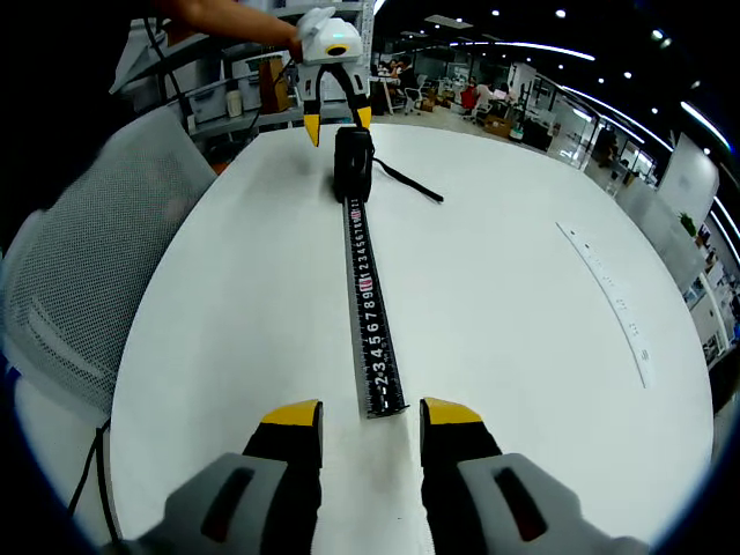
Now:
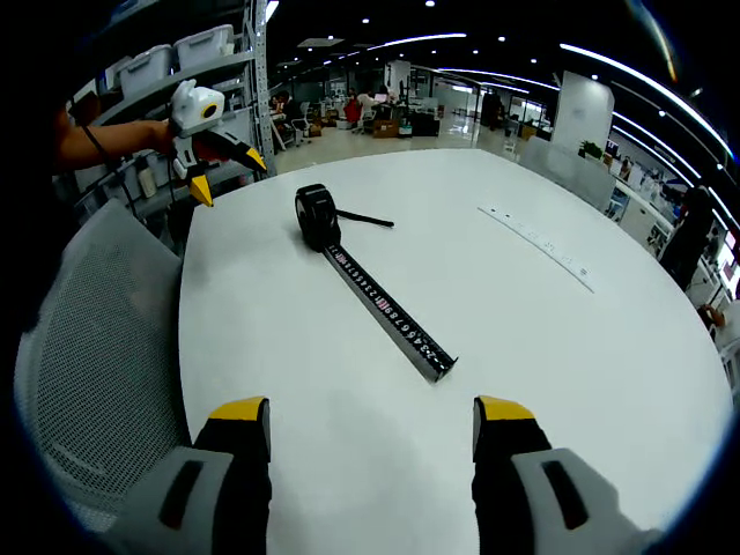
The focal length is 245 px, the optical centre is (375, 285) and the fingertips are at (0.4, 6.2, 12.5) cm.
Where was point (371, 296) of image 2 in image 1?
[359, 270]
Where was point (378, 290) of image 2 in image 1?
[371, 265]
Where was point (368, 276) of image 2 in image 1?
[369, 244]
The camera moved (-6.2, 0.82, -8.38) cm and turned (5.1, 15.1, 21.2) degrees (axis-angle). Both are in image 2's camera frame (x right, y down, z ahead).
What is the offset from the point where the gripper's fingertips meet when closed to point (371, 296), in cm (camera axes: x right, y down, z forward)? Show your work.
In image 1: (359, 270)
Lens distortion: small
With the camera's turn undone = (359, 270) rotated by (-5.1, -15.1, -21.2) degrees = (292, 311)
Shift in x = 292 - 371 = -79 px
Pixels from centre = 292 - 375 = -83 px
Depth = (focal length * move right - pixels from centre * move ahead) / shift = (245 * (-6.2) - (-83) * (-8.38)) / (-79) = (-1519 - 695.54) / (-79) = -2214.54 / (-79) = 28.0 cm
Right of the camera = (x - centre x) * depth / focal length = (371 - 375) * 28.0 / 245 = -0.5 cm
Down from the camera = (y - centre y) * depth / focal length = (296 - 285) * 28.0 / 245 = 1.3 cm
From the fingertips = (right, down, depth) - fingertips = (-0.5, 1.3, 28.0) - (0.4, 6.2, 12.5) = (-0.9, -4.9, 15.5) cm
Between the fingers? no
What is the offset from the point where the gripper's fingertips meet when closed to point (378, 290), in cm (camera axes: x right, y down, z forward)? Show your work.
In image 1: (371, 265)
Lens distortion: small
With the camera's turn undone = (371, 265) rotated by (-5.1, -15.1, -21.2) degrees = (303, 301)
Shift in x = 303 - 378 = -75 px
Pixels from centre = 303 - 375 = -72 px
Depth = (focal length * move right - pixels from centre * move ahead) / shift = (245 * (-6.2) - (-72) * (-8.38)) / (-75) = (-1519 - 603.36) / (-75) = -2122.36 / (-75) = 28.3 cm
Right of the camera = (x - centre x) * depth / focal length = (378 - 375) * 28.3 / 245 = 0.3 cm
Down from the camera = (y - centre y) * depth / focal length = (290 - 285) * 28.3 / 245 = 0.6 cm
From the fingertips = (right, down, depth) - fingertips = (0.3, 0.6, 28.3) - (0.4, 6.2, 12.5) = (-0.1, -5.6, 15.8) cm
Between the fingers? no
